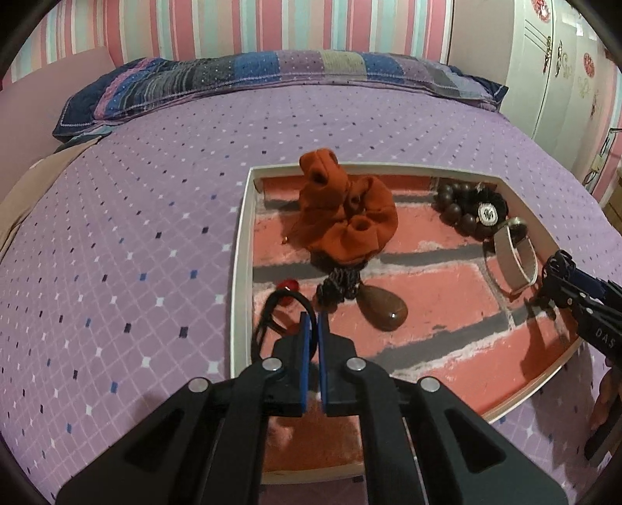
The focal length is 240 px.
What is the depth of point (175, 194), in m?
0.253
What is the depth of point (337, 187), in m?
0.154
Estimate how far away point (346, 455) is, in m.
0.095
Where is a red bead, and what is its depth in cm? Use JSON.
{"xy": [286, 300], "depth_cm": 16.0}
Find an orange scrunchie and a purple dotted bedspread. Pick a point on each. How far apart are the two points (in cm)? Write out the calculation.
Orange scrunchie: pixel (348, 218), depth: about 18.5 cm
Purple dotted bedspread: pixel (115, 274), depth: about 17.2 cm
Offset across the image: about 22.2 cm
Depth offset = 18.5 - 17.2 = 1.3 cm
Distance = sqrt(offset across the image^2 + depth offset^2) = sqrt(22.2^2 + 1.3^2) = 22.2 cm
